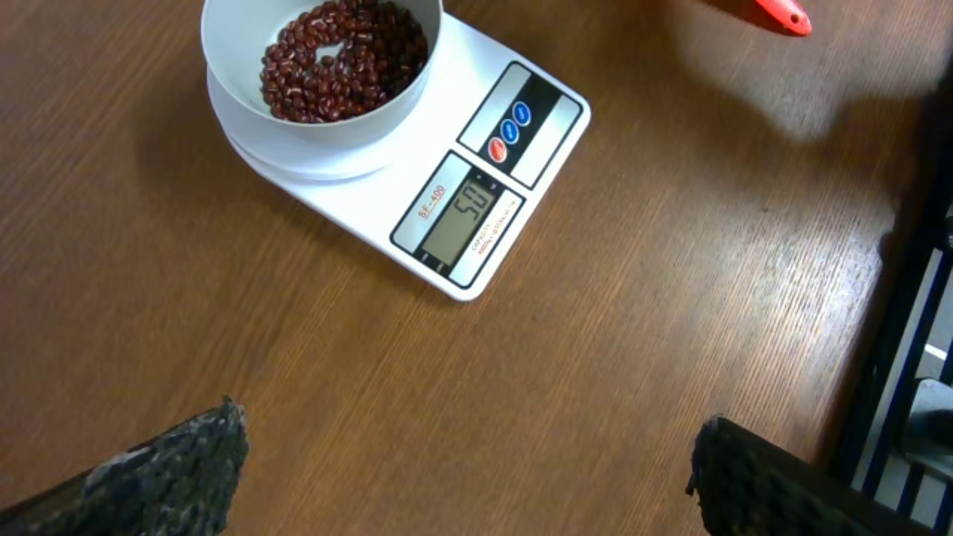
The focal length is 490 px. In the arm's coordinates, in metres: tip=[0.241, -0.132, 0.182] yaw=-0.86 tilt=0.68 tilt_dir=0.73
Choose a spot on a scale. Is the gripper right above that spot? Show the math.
Scale: pixel (507, 149)
Spot straight below the gripper: (480, 401)
Offset right in the picture ≈ 0.014 m
Offset up in the picture ≈ 0.150 m
Picture right, in the arm's axes = (cos(yaw), sin(yaw)) = (cos(-0.86), sin(-0.86)) = (0.652, -0.758)
Picture up, in the arm's axes = (-sin(yaw), cos(yaw)) = (0.758, 0.652)
Move = offset right × picture right + offset up × picture up = 0.014 × (0.652, -0.758) + 0.150 × (0.758, 0.652) = (0.123, 0.087) m
Target = tip + move = (0.241, -0.132) + (0.123, 0.087) = (0.364, -0.045) m
Distance to move = √(0.123² + 0.087²) = 0.151 m
Lined up (within 0.02 m)? 0.151 ≥ 0.02, so no
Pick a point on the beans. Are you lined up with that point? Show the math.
Beans: pixel (343, 60)
Spot straight below the gripper: (480, 401)
Offset right in the picture ≈ -0.081 m
Offset up in the picture ≈ 0.190 m
Picture right, in the arm's axes = (cos(yaw), sin(yaw)) = (cos(-0.86), sin(-0.86)) = (0.652, -0.758)
Picture up, in the arm's axes = (-sin(yaw), cos(yaw)) = (0.758, 0.652)
Move = offset right × picture right + offset up × picture up = -0.081 × (0.652, -0.758) + 0.190 × (0.758, 0.652) = (0.091, 0.185) m
Target = tip + move = (0.241, -0.132) + (0.091, 0.185) = (0.332, 0.053) m
Distance to move = √(0.091² + 0.185²) = 0.206 m
Lined up (within 0.02 m)? 0.206 ≥ 0.02, so no
